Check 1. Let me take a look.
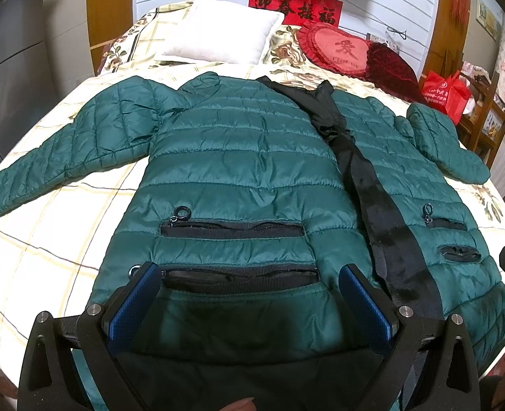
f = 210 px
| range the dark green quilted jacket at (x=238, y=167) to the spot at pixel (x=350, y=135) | 185 mm |
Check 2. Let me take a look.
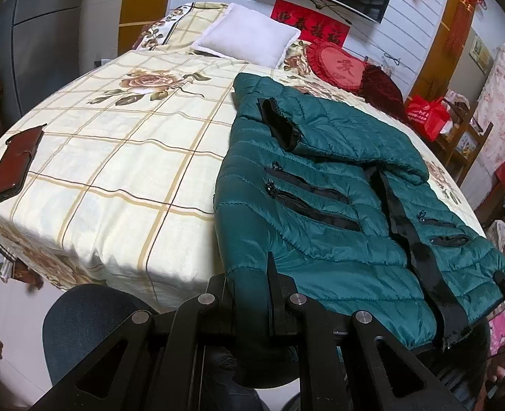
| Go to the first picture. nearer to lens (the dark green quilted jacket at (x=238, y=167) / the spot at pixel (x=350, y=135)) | the dark green quilted jacket at (x=238, y=167) |
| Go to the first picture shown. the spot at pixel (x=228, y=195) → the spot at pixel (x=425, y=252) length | 187 mm |
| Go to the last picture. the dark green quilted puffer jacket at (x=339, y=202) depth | 222 mm |
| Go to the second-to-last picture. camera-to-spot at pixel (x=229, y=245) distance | 146 mm |
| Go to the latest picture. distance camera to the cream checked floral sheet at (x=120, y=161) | 225 mm |
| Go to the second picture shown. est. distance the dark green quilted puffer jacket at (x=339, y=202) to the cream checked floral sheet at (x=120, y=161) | 264 mm |
